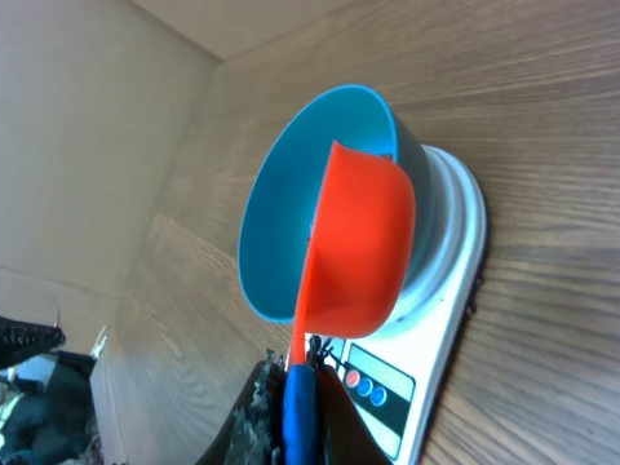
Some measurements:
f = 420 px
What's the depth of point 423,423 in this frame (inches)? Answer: It's 10.4 in away.
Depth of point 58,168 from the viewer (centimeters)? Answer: 90.8 cm from the camera.
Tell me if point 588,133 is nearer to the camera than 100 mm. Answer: No.
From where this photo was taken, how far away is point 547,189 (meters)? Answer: Roughly 0.262 m.
